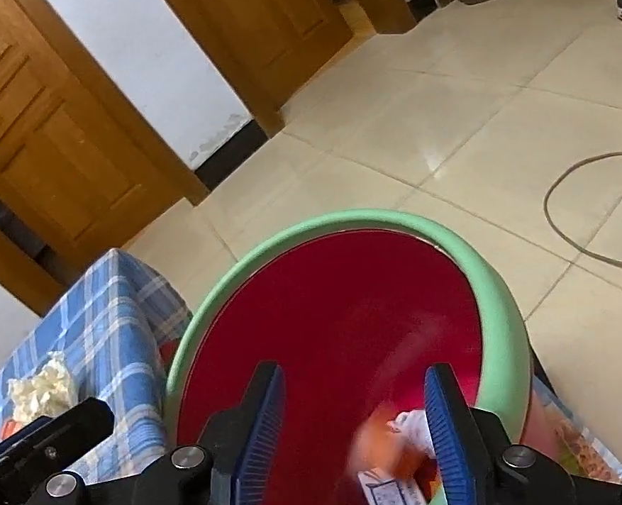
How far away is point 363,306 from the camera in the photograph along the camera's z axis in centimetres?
32.3

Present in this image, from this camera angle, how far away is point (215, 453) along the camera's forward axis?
0.083 meters

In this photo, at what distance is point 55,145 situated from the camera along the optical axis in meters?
1.773

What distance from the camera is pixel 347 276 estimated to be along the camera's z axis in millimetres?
309

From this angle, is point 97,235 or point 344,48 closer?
point 97,235

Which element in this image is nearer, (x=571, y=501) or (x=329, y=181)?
(x=571, y=501)

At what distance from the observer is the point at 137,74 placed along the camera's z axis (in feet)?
5.139

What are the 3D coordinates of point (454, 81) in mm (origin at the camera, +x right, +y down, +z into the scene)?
(491, -604, 1400)

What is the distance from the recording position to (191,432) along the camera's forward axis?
0.949 ft

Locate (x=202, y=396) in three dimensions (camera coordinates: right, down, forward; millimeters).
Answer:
(-83, 106, 309)

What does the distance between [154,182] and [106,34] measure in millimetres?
760

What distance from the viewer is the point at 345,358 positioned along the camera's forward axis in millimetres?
347

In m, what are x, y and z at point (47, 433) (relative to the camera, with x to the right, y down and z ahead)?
(-0.104, 0.068, 0.136)

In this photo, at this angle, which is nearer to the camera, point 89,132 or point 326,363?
point 326,363

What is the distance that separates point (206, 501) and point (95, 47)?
5.970 ft

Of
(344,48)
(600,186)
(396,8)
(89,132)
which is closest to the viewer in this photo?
(600,186)

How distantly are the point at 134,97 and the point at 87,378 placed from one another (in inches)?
61.60

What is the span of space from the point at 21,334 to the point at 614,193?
7.522 ft

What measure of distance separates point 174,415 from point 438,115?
1.272m

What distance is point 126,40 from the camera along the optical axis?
58.53 inches

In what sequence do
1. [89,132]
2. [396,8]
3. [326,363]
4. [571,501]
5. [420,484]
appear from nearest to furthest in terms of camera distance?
[571,501] → [420,484] → [326,363] → [89,132] → [396,8]

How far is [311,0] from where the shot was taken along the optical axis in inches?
84.16

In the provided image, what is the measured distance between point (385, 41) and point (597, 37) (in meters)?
1.124
